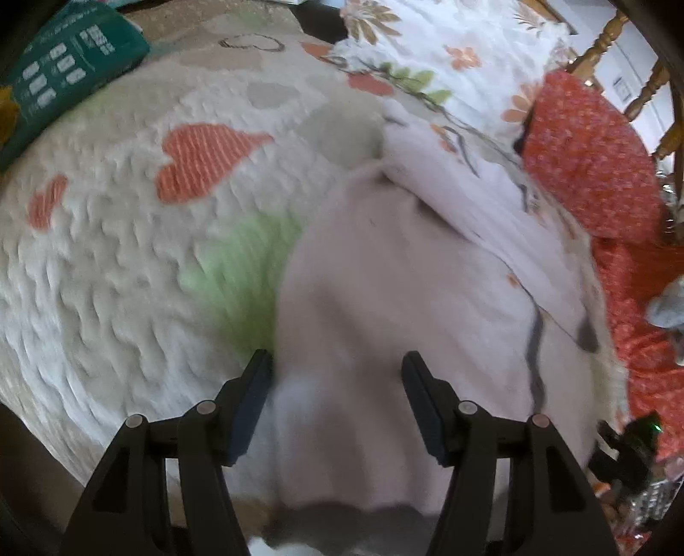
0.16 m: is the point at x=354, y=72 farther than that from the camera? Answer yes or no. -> yes
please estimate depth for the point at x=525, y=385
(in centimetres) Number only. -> 16.8
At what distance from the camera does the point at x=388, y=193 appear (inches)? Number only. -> 7.7
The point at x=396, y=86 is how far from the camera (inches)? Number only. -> 13.5
